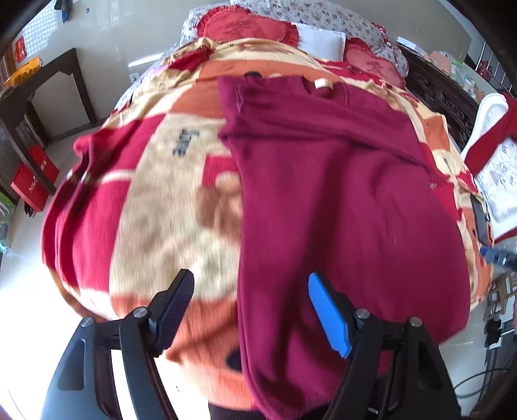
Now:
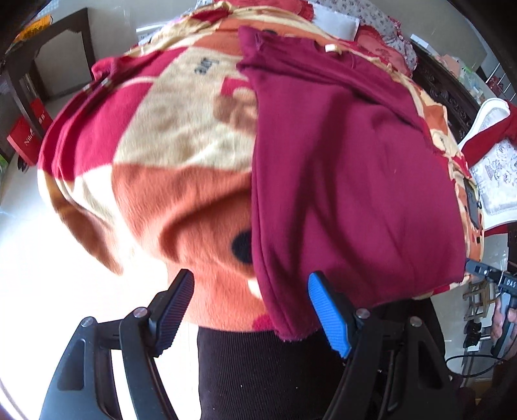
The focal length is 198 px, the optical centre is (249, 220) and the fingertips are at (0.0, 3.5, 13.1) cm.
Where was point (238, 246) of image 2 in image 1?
[231, 362]
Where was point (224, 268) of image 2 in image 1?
[222, 370]
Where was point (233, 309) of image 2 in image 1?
[234, 395]
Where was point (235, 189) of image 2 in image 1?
[222, 323]
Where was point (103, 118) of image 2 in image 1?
[89, 230]
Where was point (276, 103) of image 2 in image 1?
[262, 187]
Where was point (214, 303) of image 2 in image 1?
[219, 389]
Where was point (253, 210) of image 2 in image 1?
[240, 332]
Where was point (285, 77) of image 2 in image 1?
[272, 143]
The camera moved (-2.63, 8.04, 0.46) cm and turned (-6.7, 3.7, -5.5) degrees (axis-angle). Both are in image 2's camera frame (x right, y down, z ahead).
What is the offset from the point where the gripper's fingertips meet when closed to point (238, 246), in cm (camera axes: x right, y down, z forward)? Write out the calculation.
In image 1: (231, 362)
Lens distortion: too large to triangulate
Depth by eye ≈ 14.1 cm
Right of the camera = (x - centre x) * depth / focal length = (238 - 249) * 14.1 / 198 = -0.8 cm
Down from the camera = (y - centre y) * depth / focal length = (246 - 220) * 14.1 / 198 = 1.9 cm
Offset = (right, down, depth) - fingertips = (-0.8, 1.9, 14.1) - (0.0, 3.5, 13.1) = (-0.8, -1.6, 1.0) cm
Between the fingers? maybe
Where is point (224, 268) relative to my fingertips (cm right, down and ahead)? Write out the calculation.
In image 1: (222, 370)
Lens distortion: too large to triangulate
Depth by eye ≈ 14.6 cm
Right of the camera = (x - centre x) * depth / focal length = (224 - 249) * 14.6 / 198 = -1.8 cm
Down from the camera = (y - centre y) * depth / focal length = (268 - 220) * 14.6 / 198 = 3.5 cm
Offset = (right, down, depth) - fingertips = (-1.8, 3.5, 14.6) - (0.0, 3.5, 13.1) = (-1.8, 0.0, 1.5) cm
Between the fingers? maybe
